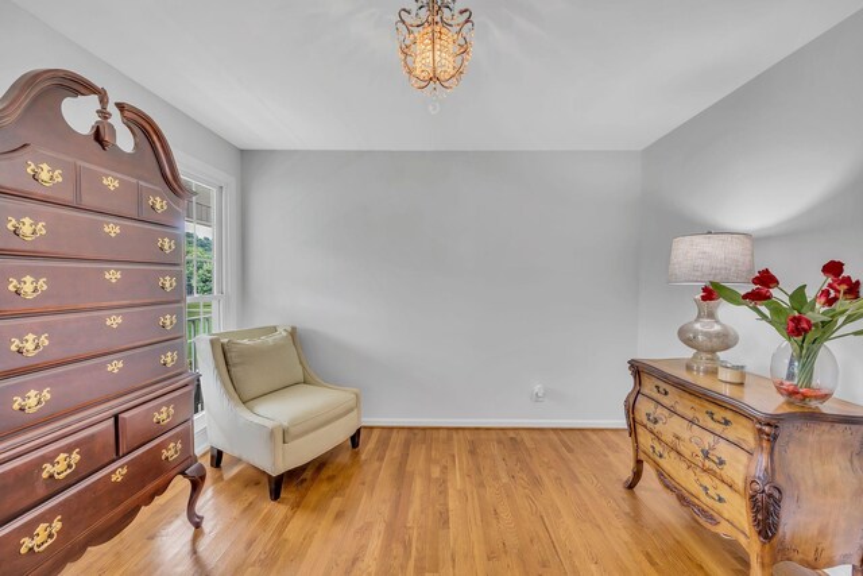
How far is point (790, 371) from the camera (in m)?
1.24
